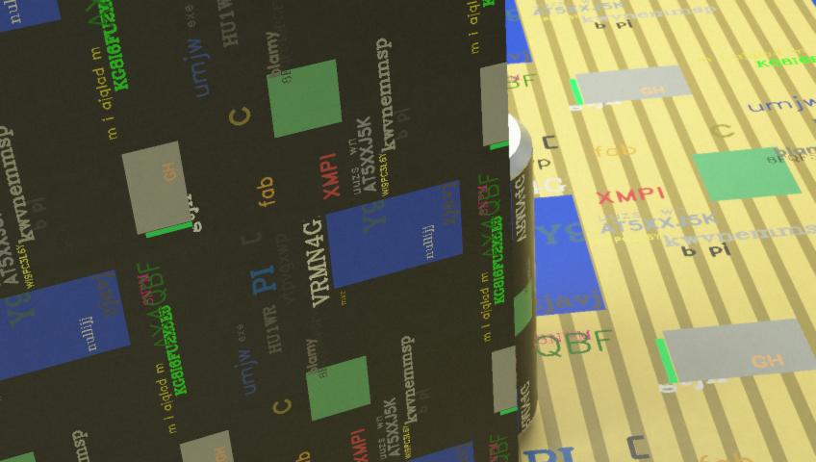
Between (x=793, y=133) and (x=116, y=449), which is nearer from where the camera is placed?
(x=116, y=449)

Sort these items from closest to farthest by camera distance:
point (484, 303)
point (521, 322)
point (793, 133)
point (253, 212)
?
point (253, 212) < point (484, 303) < point (521, 322) < point (793, 133)

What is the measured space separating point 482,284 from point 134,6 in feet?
0.45

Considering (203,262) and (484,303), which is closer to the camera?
(203,262)

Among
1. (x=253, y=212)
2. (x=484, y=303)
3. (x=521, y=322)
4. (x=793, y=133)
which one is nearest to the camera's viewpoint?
(x=253, y=212)

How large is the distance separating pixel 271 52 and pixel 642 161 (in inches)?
14.90

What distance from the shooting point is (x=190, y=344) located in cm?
40.5

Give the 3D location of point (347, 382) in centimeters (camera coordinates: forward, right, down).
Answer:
(43.2, -1.7, 4.4)

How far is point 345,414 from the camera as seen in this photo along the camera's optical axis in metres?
0.44

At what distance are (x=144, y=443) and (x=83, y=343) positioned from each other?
40mm

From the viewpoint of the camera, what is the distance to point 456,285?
42.8 cm

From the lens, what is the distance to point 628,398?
22.71 inches

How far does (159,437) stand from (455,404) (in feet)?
0.30

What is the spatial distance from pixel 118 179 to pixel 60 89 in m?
0.03

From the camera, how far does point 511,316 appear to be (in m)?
0.44

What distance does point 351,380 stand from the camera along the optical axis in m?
0.43

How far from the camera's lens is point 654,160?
717 mm

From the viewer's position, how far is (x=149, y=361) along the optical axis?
0.40 meters

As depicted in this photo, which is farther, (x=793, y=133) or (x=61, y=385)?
(x=793, y=133)

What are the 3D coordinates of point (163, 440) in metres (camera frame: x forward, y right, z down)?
(0.419, -0.069, 0.059)

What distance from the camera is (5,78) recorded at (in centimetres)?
34.7

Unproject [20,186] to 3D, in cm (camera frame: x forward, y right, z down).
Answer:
(36.2, -9.4, -1.1)

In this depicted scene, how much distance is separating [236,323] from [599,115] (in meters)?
0.39
